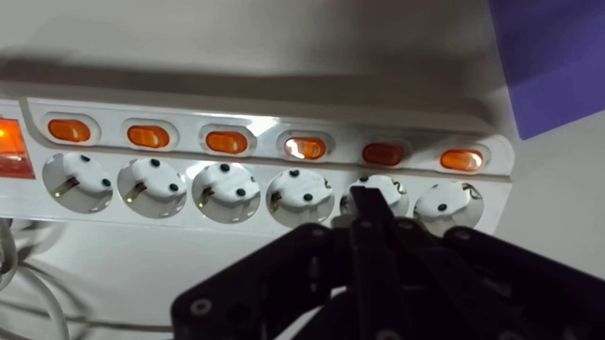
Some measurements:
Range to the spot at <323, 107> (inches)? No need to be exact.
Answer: Its depth is about 8 in.
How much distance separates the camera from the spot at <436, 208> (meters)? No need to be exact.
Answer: The camera is 0.21 m from the spot at <436, 208>.
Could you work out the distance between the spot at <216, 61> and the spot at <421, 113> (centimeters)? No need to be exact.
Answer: About 12 cm.
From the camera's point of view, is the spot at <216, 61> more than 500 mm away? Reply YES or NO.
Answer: NO.
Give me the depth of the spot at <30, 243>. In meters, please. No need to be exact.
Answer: About 0.27 m.
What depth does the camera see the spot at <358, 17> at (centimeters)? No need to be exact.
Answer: Estimated at 19 cm.
